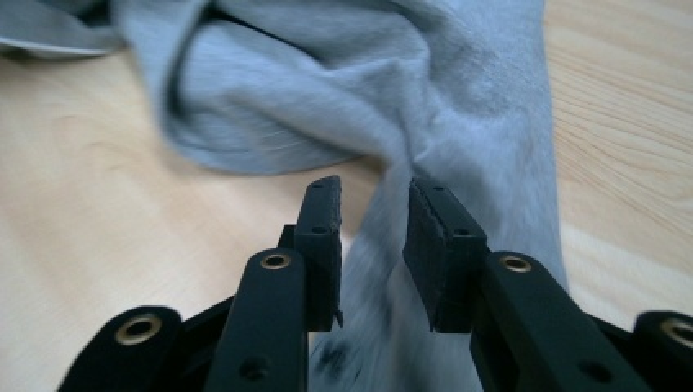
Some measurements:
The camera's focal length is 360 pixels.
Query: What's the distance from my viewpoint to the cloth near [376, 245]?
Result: About 11.9 centimetres.
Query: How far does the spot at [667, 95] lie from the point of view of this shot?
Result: About 17.7 centimetres.
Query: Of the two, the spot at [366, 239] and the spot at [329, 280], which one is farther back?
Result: The spot at [366, 239].
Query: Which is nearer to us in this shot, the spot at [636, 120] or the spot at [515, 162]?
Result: The spot at [515, 162].
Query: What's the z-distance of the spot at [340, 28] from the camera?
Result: About 16.6 centimetres.
